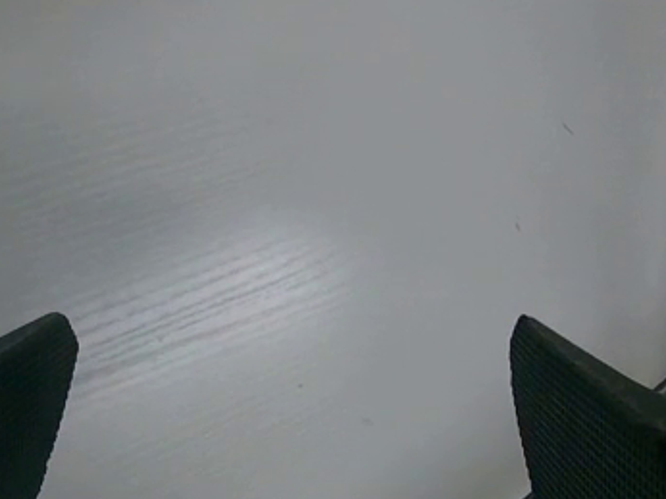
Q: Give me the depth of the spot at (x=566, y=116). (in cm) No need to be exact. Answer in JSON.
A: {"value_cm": 46}
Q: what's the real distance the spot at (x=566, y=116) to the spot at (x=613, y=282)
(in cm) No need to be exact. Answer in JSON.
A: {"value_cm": 15}
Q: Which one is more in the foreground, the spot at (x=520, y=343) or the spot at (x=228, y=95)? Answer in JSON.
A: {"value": "spot at (x=520, y=343)"}
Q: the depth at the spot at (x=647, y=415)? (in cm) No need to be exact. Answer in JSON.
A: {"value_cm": 10}
